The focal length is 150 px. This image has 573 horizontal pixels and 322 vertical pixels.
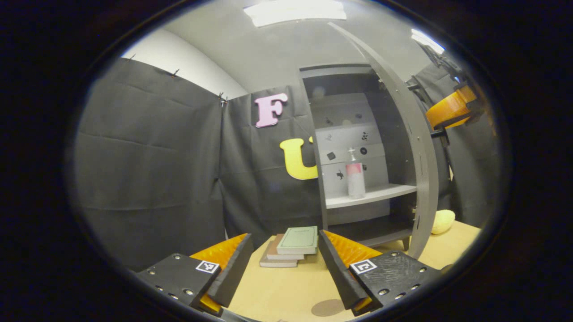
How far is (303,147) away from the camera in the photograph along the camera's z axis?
1.040 meters

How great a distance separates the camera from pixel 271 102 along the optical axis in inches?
47.90

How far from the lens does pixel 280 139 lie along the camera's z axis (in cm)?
109.4

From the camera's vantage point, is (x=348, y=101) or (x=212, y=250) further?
(x=348, y=101)

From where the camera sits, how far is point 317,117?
2.651ft

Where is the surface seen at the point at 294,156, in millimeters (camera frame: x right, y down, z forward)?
(70, -48, 1032)

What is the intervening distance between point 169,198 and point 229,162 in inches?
24.18

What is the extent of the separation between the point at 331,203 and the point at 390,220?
0.396 metres

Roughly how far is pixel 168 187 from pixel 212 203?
39.1 cm

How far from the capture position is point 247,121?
1.200 m

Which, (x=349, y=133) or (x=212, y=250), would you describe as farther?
(x=349, y=133)

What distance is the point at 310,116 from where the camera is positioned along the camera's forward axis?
489 mm

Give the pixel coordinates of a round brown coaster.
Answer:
(328,307)

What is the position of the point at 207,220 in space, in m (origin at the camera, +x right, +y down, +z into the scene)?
(-0.561, 0.477, 0.844)

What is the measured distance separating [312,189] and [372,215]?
45.8 centimetres

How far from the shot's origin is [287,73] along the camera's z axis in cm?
238.3

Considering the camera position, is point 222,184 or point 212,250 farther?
point 222,184

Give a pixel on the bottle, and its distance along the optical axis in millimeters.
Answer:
(356, 175), 474 millimeters

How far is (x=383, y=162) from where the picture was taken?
26.25 inches
